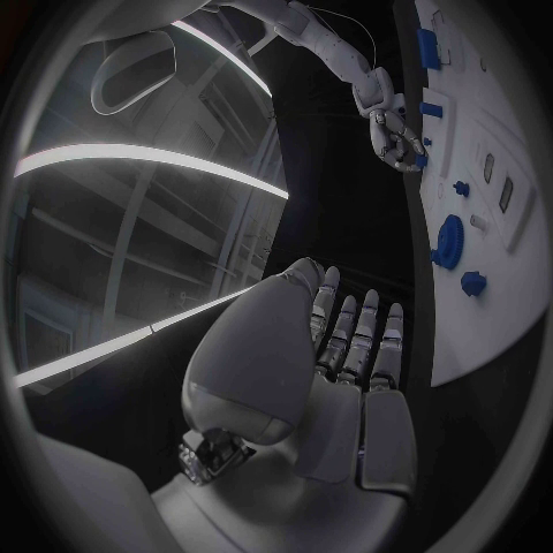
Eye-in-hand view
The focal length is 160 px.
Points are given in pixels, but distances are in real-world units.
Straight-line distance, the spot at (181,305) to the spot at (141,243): 0.89 metres.
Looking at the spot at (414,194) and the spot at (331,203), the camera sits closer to the spot at (414,194).
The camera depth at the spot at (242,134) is 2.16 metres.
